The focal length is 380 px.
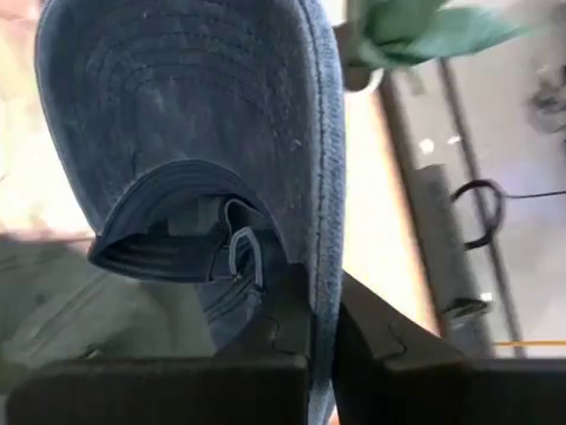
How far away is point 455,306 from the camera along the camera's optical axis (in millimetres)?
509

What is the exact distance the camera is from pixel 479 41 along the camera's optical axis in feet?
1.067

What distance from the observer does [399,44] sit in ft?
1.169

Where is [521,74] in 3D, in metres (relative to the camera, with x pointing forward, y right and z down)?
(1.961, 1.224, -0.705)

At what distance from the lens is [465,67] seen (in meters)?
1.814

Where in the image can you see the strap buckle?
(242, 254)

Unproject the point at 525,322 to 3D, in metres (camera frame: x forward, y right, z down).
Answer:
(1.737, 1.104, 0.503)

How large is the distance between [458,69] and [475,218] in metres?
0.715

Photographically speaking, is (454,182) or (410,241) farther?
(454,182)

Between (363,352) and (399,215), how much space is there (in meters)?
0.473

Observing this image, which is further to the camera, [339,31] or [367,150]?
[367,150]

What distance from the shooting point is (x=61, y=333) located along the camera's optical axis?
337 mm

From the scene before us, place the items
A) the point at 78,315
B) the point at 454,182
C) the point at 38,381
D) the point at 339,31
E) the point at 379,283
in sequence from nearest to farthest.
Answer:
1. the point at 38,381
2. the point at 78,315
3. the point at 339,31
4. the point at 379,283
5. the point at 454,182

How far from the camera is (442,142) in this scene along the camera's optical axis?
1.690 m

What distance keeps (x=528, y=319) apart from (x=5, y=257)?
6.630ft

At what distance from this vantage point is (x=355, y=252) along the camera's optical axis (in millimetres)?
483

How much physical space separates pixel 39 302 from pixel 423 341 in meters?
0.375

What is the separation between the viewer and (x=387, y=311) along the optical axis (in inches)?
2.97
